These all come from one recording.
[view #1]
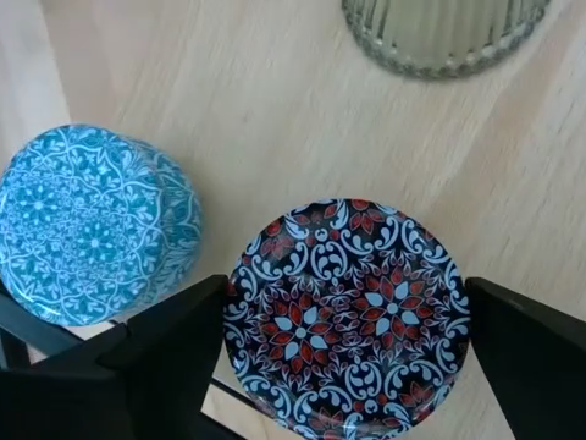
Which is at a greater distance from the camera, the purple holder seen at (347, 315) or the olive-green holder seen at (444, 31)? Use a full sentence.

Between the purple holder seen at (347, 315) and the olive-green holder seen at (444, 31), the one lying at greater depth is the olive-green holder.

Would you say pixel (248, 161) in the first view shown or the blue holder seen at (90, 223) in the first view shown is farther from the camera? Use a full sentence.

Between pixel (248, 161) in the first view shown and the blue holder seen at (90, 223) in the first view shown, the greater distance from the camera belongs to pixel (248, 161) in the first view shown.

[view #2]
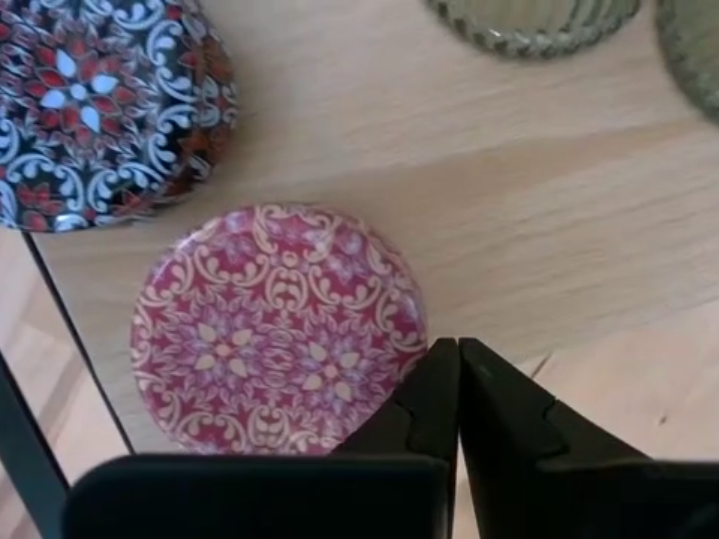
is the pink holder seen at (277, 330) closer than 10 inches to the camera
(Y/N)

Y.

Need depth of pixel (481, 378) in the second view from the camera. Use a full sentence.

The camera sees pixel (481, 378) in the second view at a depth of 3 inches.

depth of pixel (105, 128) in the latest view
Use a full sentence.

From the lens, pixel (105, 128) in the latest view is about 4 inches away.

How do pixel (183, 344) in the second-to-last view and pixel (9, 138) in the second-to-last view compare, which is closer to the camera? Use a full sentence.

In the depth comparison of pixel (183, 344) in the second-to-last view and pixel (9, 138) in the second-to-last view, the closer one is pixel (183, 344) in the second-to-last view.

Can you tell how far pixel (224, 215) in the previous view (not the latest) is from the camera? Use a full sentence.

The depth at pixel (224, 215) in the previous view (not the latest) is 6 inches.

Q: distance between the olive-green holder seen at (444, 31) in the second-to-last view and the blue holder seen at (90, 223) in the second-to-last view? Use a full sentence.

Between the olive-green holder seen at (444, 31) in the second-to-last view and the blue holder seen at (90, 223) in the second-to-last view, the distance is 5 inches.

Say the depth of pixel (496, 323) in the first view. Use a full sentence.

The depth at pixel (496, 323) in the first view is 3 inches.

